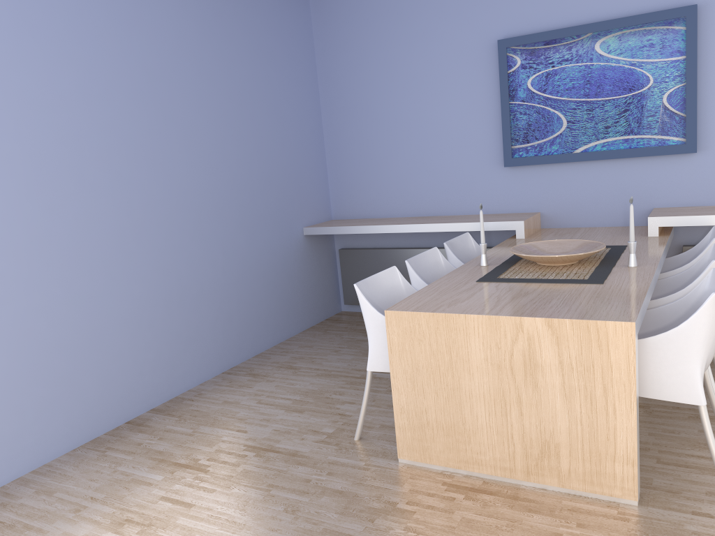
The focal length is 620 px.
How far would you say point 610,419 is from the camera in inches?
90.9

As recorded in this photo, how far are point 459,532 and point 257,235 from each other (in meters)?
2.86

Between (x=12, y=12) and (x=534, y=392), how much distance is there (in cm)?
298

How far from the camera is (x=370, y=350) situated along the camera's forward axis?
2967mm

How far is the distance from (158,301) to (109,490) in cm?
127

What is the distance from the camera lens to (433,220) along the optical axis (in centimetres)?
475

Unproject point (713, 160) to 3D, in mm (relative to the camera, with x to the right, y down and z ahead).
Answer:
(2290, -690, 3986)

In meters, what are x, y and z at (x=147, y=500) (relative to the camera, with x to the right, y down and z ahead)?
(-0.92, 1.02, 2.71)

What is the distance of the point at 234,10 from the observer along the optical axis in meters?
4.37

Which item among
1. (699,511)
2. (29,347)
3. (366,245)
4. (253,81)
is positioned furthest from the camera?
(366,245)

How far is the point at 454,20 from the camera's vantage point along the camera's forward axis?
4.62 metres

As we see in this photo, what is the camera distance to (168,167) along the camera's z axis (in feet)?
12.6

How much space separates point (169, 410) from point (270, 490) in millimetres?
1261

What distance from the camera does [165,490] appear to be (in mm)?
2782

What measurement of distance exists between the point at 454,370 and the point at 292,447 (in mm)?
989

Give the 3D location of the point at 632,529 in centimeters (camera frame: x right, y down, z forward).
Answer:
(98, 93, 219)

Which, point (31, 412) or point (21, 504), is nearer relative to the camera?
point (21, 504)

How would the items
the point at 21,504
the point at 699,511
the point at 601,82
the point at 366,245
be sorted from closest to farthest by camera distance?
the point at 699,511 → the point at 21,504 → the point at 601,82 → the point at 366,245

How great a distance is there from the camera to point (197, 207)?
4075mm

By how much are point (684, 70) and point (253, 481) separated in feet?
11.6

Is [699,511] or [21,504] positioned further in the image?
[21,504]

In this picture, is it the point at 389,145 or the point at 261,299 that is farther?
the point at 389,145

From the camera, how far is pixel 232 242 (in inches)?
172
